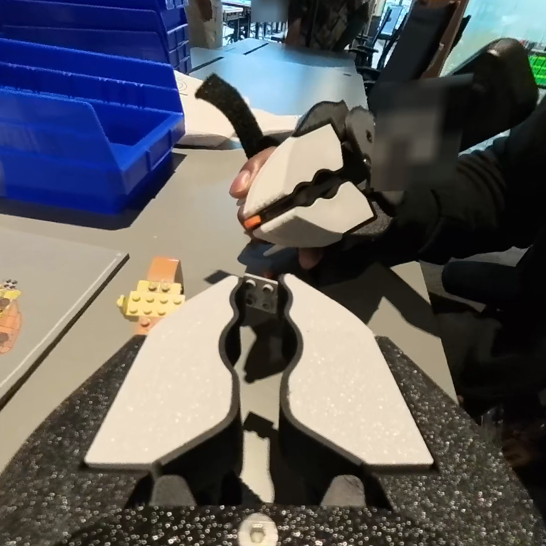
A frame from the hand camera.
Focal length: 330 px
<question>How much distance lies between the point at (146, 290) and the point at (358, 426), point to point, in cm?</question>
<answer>Around 16.6 centimetres.</answer>
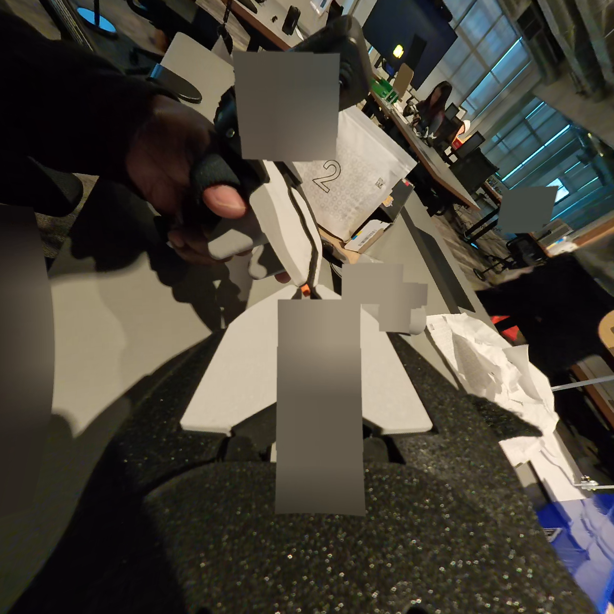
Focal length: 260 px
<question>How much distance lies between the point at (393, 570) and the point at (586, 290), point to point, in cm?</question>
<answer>Around 143.2 centimetres.</answer>
